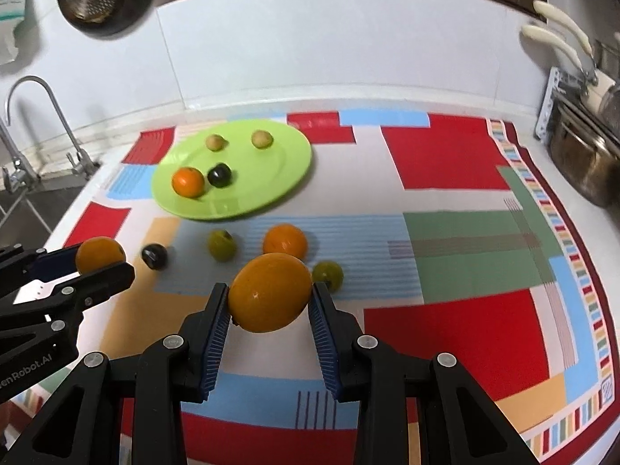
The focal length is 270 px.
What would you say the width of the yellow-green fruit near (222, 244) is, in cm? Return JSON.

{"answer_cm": 2.7}

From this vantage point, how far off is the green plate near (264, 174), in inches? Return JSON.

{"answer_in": 13.5}

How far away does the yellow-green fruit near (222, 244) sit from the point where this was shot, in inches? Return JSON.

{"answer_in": 9.8}

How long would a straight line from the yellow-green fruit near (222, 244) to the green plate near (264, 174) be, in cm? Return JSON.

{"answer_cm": 12.7}

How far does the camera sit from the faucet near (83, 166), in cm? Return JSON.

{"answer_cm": 44.7}

